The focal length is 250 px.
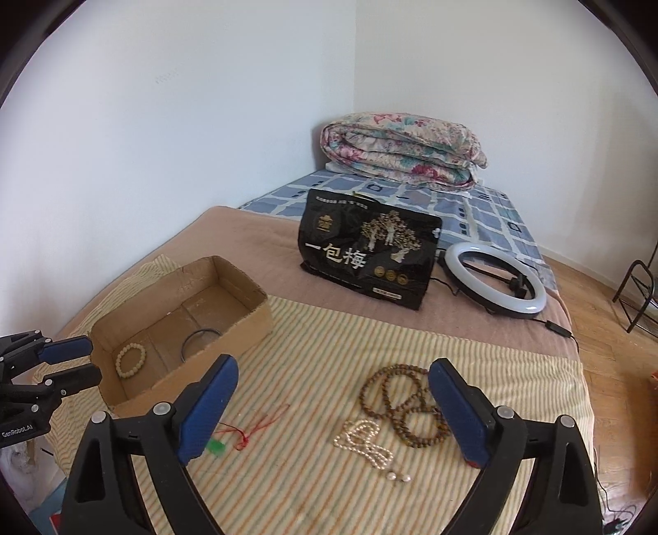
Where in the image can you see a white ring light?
(494, 280)

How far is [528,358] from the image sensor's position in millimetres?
301

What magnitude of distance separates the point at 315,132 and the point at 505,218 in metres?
0.937

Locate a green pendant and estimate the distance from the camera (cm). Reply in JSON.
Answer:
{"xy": [216, 447], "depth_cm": 21.3}

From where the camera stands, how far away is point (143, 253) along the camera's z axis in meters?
0.511

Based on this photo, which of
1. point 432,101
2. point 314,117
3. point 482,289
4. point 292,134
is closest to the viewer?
point 482,289

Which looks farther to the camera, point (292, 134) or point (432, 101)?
point (432, 101)

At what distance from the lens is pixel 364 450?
0.223 metres

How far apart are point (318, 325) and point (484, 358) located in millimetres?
252

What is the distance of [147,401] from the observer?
0.663 ft

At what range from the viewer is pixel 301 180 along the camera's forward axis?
3.335ft

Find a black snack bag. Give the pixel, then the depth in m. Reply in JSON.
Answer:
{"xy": [370, 257], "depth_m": 0.402}

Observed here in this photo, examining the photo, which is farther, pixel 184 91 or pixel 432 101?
pixel 432 101

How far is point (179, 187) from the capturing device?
1.804 feet

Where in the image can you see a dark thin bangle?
[201, 334]

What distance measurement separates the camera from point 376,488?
0.190 m

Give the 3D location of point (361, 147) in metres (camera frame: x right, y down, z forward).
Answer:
(0.135, -0.618, 1.003)

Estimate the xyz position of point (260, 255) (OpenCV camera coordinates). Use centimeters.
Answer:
(-14.8, -6.4, 51.5)

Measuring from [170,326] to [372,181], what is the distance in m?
0.967

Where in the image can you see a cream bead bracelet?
(130, 359)

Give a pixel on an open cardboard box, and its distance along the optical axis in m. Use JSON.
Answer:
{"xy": [251, 316], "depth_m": 0.295}

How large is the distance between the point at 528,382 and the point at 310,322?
1.126 ft

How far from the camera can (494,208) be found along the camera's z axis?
924mm
